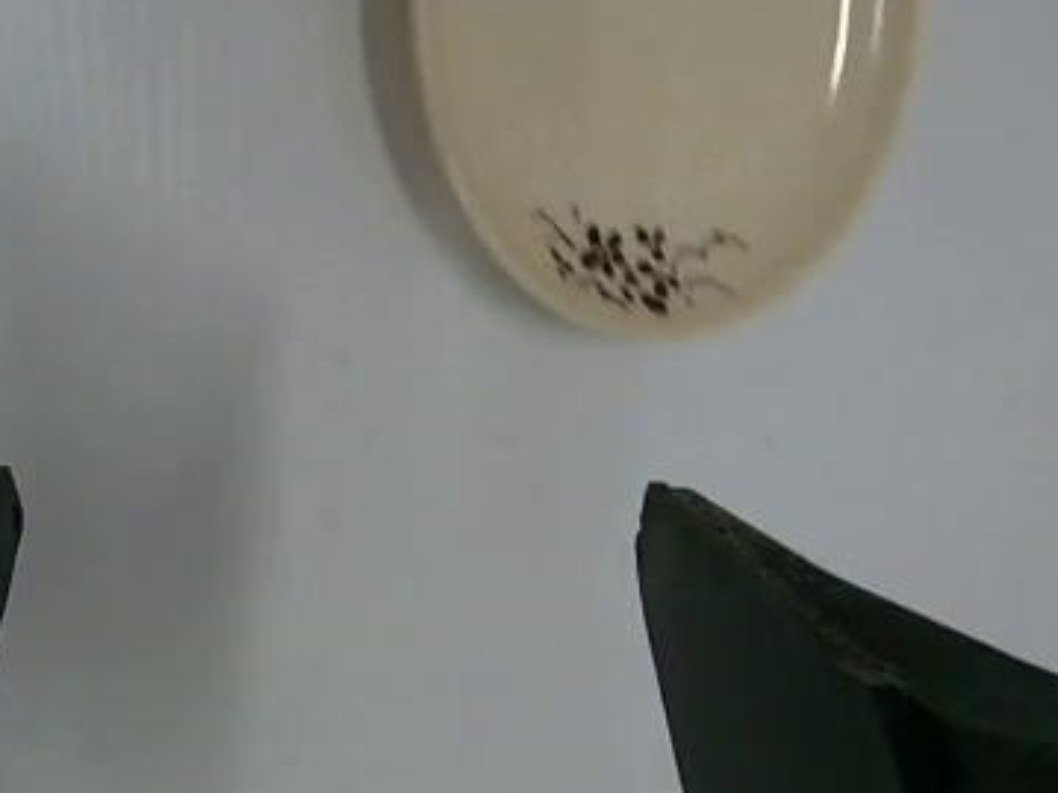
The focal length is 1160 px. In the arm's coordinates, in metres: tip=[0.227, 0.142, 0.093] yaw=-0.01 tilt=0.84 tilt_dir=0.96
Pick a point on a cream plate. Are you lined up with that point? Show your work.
Cream plate: at (670, 28)
Going straight down, the gripper lands at: (99, 380)
Error right in the image ≈ 0.134 m
Error up in the image ≈ 0.068 m
Image right, in the arm's axes = (cos(yaw), sin(yaw)) = (cos(-0.01), sin(-0.01)) = (1.000, -0.010)
Image up, in the arm's axes = (-sin(yaw), cos(yaw)) = (0.010, 1.000)
Move = error right · image right + error up · image up = 0.134 · (1.000, -0.010) + 0.068 · (0.010, 1.000) = (0.135, 0.067) m
New position = tip + move = (0.227, 0.142) + (0.135, 0.067) = (0.362, 0.209) m
Length of the move = √(0.135² + 0.067²) = 0.151 m
Lined up (within 0.02 m)? 0.151 ≥ 0.02, so no
